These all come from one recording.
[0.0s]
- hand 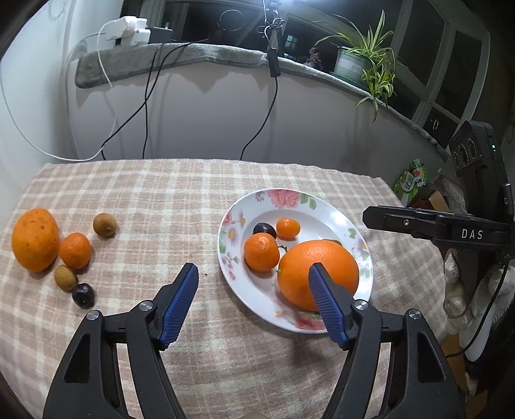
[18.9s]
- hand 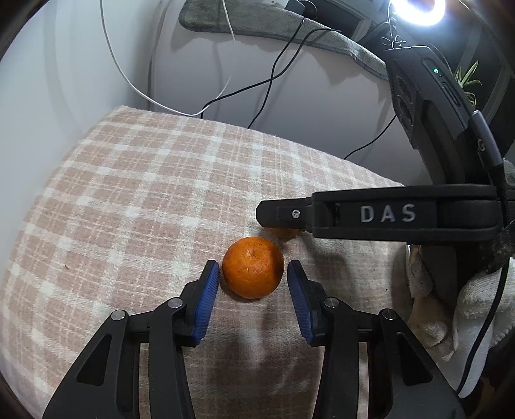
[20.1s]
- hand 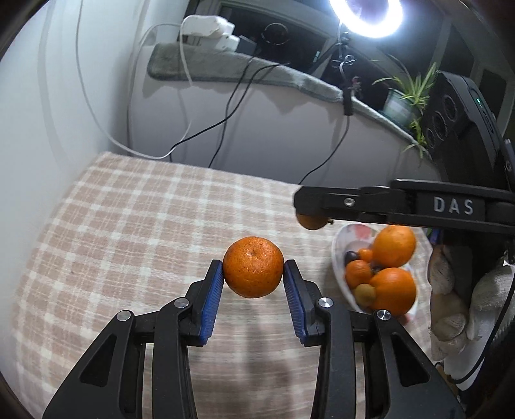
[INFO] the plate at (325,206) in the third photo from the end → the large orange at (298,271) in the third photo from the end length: 5 inches
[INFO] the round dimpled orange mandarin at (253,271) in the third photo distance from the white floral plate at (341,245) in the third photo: 7 inches
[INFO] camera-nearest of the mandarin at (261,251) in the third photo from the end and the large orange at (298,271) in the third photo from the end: The large orange
